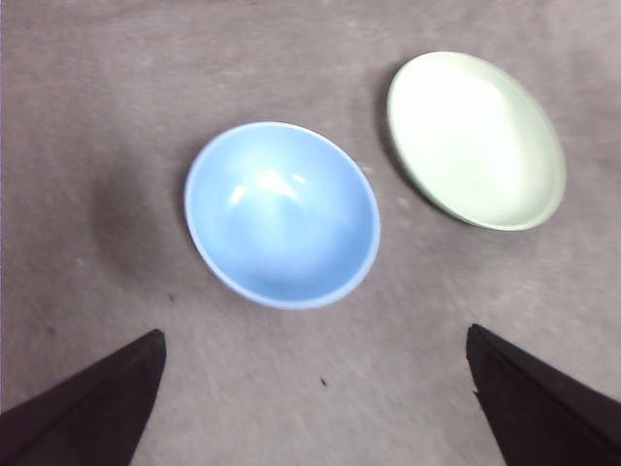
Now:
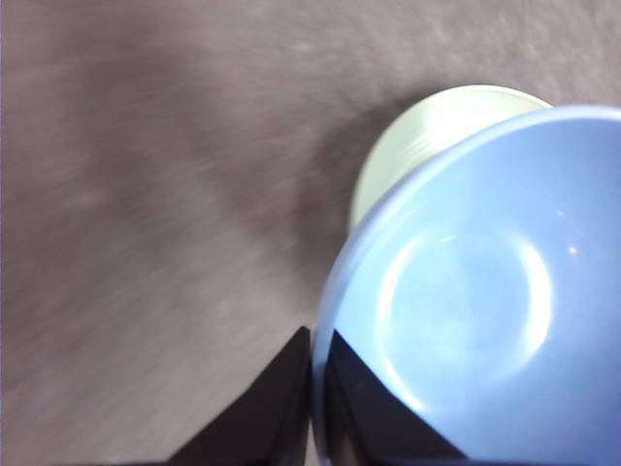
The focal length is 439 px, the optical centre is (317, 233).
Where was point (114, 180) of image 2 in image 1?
[256, 69]
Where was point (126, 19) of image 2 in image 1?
out of view
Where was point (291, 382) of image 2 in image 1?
on the gripper
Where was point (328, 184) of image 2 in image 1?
[375, 98]
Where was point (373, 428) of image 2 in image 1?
on the gripper
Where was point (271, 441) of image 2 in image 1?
on the gripper
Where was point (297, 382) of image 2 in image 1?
on the gripper
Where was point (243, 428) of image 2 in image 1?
on the gripper
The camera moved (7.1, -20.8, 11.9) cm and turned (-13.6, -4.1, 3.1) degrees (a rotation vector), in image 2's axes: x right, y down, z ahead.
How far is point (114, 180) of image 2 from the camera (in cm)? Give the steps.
Same point in image 1: (256, 69)
Lens distortion: small
With the camera's turn undone = (256, 69) rotated by (13.6, 4.1, -3.1) degrees = (269, -58)
Disparity in y = -58 - 180 = -238 px
Pixels from centre = -58 - 233 = -291 px
Depth = (focal length · move down - pixels from centre · move ahead) / disparity = (439 · (-20.8) - (-291) · 11.9) / (-238) = (-9131.2 - (-3462.9)) / (-238) = -5668.3 / (-238) = 23.8 cm
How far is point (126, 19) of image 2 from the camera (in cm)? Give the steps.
Same point in image 1: out of view, so can't triangulate
Estimated depth ≈ 25.6 cm
